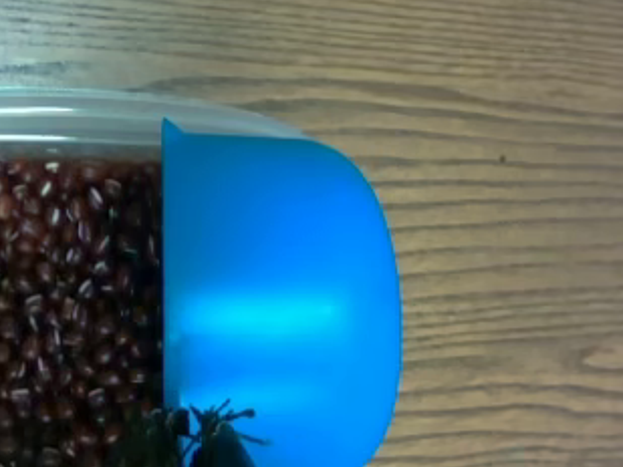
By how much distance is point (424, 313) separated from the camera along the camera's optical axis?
0.968ft

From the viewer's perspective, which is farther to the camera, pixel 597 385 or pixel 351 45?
pixel 597 385

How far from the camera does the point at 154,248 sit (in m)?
0.19

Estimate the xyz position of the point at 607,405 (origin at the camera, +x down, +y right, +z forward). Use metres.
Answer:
(0.084, 0.141, 0.349)

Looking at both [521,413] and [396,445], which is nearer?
[396,445]

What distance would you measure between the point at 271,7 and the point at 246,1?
0.01 metres

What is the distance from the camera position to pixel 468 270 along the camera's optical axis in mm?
305

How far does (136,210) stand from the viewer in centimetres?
19.0

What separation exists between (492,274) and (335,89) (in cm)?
11.2

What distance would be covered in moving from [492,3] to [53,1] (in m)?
0.19

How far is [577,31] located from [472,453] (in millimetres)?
202

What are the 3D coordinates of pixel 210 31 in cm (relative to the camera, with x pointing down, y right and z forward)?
(-7.7, -3.8, 24.3)

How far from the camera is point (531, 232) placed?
32.1cm

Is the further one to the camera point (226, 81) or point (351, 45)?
point (351, 45)

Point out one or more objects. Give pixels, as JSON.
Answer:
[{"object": "scoop", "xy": [285, 308]}]

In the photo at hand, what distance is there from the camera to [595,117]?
13.27 inches

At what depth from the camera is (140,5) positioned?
0.754ft

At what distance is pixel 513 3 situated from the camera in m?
0.31
